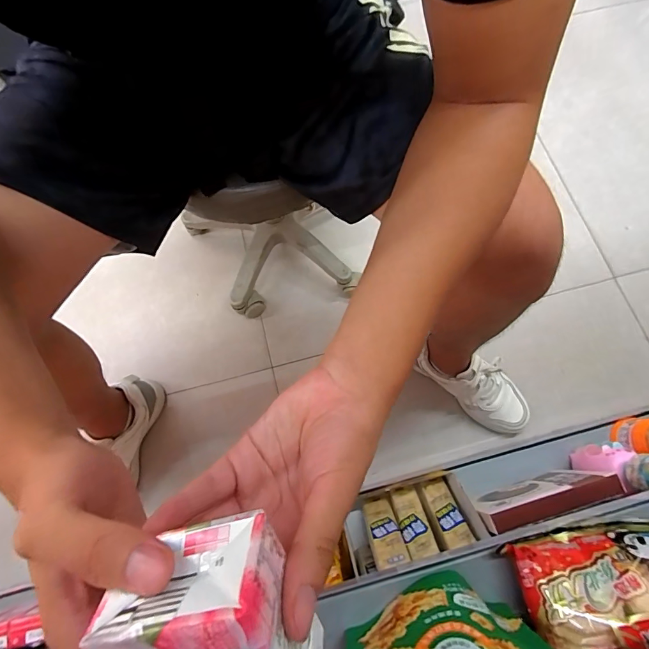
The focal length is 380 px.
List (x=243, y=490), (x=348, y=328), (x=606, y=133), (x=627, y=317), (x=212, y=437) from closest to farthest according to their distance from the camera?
(x=243, y=490), (x=348, y=328), (x=212, y=437), (x=627, y=317), (x=606, y=133)

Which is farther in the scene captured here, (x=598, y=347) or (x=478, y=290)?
(x=598, y=347)

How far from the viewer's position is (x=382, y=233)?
0.917 ft

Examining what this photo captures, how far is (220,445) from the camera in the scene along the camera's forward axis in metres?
0.77

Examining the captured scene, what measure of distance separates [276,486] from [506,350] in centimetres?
70.8

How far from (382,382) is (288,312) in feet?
2.06

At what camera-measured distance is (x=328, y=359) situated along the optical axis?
255mm

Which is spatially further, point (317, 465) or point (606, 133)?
point (606, 133)

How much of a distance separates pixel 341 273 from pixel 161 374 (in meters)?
0.45

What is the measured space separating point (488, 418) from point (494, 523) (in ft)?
0.87

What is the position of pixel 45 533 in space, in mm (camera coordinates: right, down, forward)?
(-112, 84, 152)

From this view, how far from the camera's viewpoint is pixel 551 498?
1.669 feet

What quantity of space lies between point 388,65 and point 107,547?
408 millimetres

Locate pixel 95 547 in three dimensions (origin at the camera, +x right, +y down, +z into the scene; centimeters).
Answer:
(-8.9, 8.7, 14.7)

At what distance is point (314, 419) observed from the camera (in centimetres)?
22.9

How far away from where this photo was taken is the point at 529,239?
0.977 ft

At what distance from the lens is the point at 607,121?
1.08 metres

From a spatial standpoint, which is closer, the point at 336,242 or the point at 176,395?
the point at 176,395

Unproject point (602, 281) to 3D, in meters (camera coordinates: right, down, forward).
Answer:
(0.641, -0.099, 0.869)

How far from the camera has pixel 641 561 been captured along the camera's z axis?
0.34 m

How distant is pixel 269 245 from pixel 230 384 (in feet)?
1.02

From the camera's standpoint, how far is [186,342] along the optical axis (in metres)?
0.85

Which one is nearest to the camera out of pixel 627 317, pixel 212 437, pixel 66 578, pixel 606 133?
pixel 66 578
